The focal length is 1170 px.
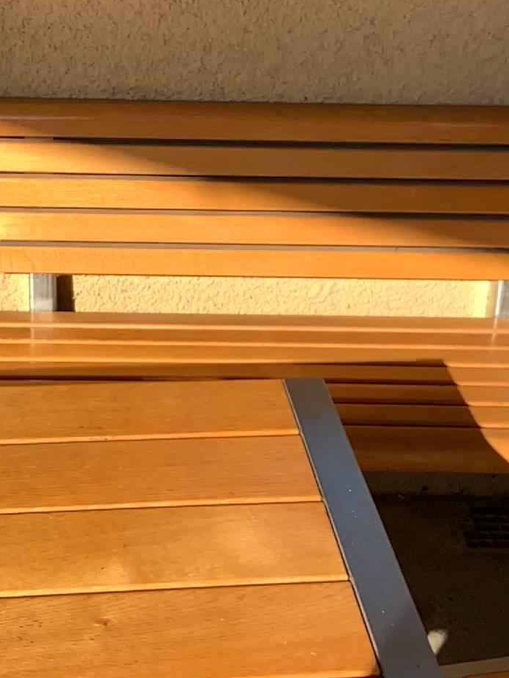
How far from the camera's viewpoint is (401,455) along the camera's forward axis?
5.90 feet

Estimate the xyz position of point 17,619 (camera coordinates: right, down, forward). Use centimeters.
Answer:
(-20, 24, 104)

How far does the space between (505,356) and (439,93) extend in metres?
0.47

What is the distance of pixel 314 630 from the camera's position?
3.45ft

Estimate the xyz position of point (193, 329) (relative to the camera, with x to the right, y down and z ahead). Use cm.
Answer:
(-11, -2, 204)

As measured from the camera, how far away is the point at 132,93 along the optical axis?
1968 mm

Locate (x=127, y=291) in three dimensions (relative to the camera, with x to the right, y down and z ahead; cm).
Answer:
(-23, -8, 208)

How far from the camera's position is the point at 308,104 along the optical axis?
1.99 metres

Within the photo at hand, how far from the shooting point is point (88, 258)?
6.66 ft

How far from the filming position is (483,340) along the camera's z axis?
2.09m

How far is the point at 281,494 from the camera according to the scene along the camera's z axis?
1.22m

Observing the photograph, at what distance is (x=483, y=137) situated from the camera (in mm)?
2000

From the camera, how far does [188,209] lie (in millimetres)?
2004
